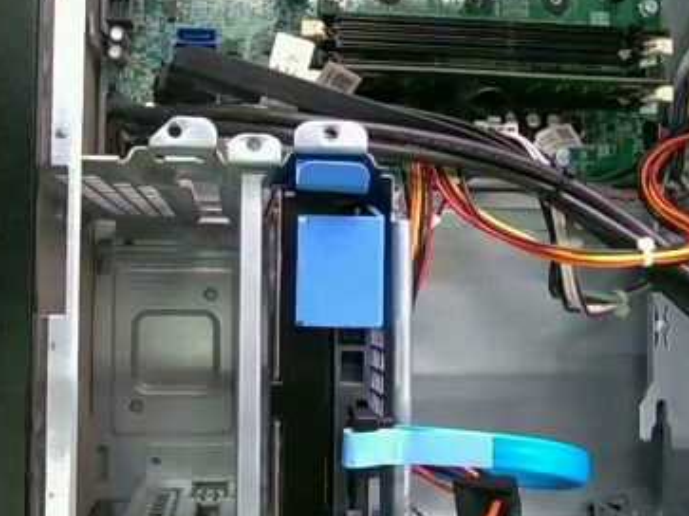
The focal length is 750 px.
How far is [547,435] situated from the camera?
1.127 ft

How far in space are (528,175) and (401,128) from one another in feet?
0.163

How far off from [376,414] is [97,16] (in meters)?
0.212

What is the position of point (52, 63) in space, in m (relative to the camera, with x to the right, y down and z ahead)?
(-0.062, -0.042, 0.158)

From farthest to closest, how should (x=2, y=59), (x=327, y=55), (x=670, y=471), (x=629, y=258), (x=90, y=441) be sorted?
1. (x=670, y=471)
2. (x=327, y=55)
3. (x=90, y=441)
4. (x=629, y=258)
5. (x=2, y=59)

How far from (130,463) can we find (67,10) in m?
0.210

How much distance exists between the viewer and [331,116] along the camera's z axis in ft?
0.815

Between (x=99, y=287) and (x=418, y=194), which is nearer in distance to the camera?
(x=418, y=194)

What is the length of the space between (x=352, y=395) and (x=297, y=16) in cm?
19.7

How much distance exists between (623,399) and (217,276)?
0.637ft

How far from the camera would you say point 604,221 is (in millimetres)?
263

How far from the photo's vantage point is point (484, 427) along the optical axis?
339mm

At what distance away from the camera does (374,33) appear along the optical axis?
31.5 centimetres

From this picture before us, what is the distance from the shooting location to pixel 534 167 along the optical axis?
0.870ft

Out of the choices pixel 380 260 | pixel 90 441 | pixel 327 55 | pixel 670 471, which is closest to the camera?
pixel 380 260

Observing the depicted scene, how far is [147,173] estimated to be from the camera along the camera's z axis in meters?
0.198

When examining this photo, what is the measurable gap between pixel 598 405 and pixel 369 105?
18.8 centimetres

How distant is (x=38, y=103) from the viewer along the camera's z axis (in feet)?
0.502

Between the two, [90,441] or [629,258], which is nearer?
[629,258]

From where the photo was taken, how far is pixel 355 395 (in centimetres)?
18.0

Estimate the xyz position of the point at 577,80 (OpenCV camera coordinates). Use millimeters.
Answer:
(92, -70, 301)

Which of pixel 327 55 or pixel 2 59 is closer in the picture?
pixel 2 59

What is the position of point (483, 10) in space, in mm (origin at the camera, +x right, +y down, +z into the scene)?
(60, -108, 331)
